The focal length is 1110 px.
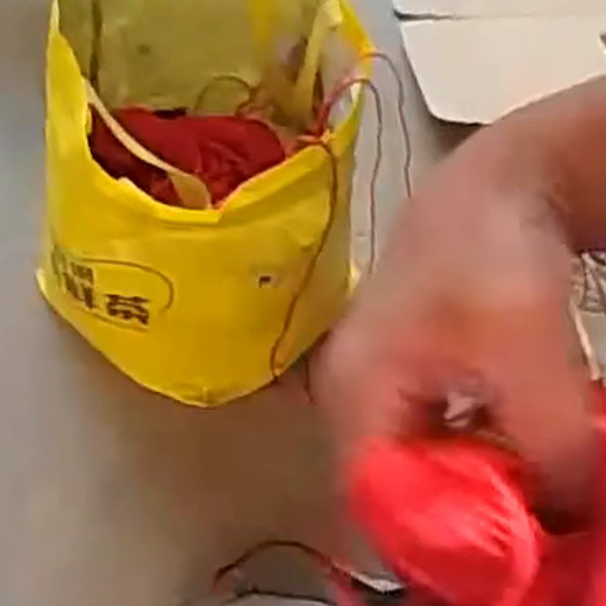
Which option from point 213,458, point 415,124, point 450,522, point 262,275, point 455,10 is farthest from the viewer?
point 455,10

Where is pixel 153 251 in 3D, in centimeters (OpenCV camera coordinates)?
(-9.6, -3.3, 71.2)

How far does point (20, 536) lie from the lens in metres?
0.77

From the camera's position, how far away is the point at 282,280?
2.426ft

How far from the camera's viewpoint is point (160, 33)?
0.85 m

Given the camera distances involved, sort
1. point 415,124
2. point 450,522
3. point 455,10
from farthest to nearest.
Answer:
point 455,10 → point 415,124 → point 450,522

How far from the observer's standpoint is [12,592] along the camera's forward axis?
0.75m

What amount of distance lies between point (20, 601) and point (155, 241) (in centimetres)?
26.1

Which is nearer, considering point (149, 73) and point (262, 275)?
point (262, 275)

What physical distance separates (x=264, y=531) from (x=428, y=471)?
0.50 m

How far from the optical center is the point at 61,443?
31.95 inches

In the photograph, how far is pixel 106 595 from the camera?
2.468ft

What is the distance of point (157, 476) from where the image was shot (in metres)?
0.80

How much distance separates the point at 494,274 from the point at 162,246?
42.6 cm

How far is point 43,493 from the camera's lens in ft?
2.58

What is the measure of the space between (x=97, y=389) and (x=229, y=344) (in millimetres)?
118

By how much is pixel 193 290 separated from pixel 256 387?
124 mm

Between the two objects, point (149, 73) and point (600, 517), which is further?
point (149, 73)

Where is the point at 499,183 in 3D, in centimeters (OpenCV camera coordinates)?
(6.0, -3.7, 34.1)

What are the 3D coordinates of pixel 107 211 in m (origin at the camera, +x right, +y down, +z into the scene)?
(-0.118, -0.055, 0.665)

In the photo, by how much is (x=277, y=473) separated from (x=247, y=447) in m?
0.03

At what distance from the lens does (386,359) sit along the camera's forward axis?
319 mm

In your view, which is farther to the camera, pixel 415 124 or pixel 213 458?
pixel 415 124
